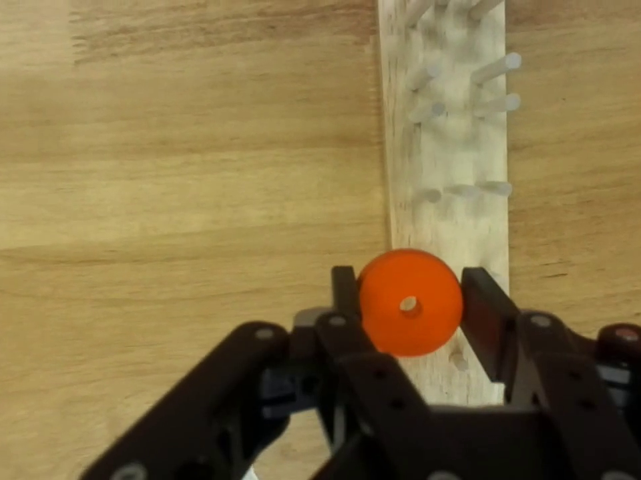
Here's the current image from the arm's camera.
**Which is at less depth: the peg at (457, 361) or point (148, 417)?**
Point (148, 417).

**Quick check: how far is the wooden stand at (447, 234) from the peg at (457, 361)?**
~6.3 centimetres.

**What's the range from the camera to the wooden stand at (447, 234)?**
~22.6 centimetres.

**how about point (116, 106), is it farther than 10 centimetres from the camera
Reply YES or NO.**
YES.

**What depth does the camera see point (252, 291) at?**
~23.6 centimetres.

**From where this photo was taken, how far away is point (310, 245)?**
~23.4 centimetres.

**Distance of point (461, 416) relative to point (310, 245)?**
~14.7 centimetres.

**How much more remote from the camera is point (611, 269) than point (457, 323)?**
~8.1 centimetres.

